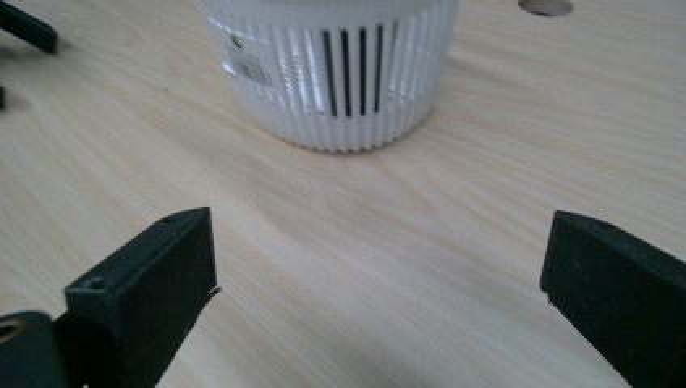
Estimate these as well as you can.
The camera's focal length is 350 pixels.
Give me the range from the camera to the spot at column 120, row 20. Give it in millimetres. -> 359
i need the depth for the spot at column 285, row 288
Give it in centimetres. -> 16.9
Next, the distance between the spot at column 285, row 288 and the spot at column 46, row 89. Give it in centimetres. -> 28.0
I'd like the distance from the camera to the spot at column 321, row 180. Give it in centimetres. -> 21.0
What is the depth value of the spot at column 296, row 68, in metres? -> 0.173
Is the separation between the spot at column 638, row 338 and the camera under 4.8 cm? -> no
